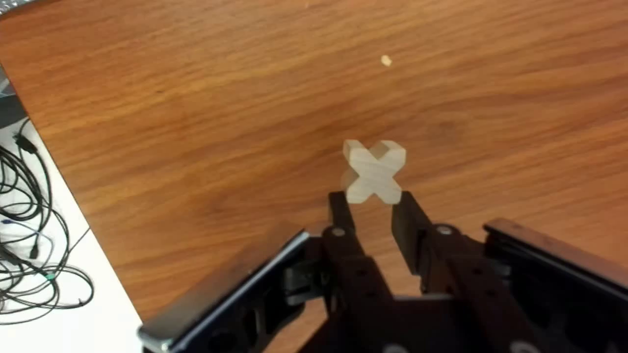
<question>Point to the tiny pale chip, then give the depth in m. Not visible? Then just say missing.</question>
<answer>(386, 60), 0.187 metres</answer>
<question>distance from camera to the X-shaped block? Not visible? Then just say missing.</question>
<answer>0.160 metres</answer>
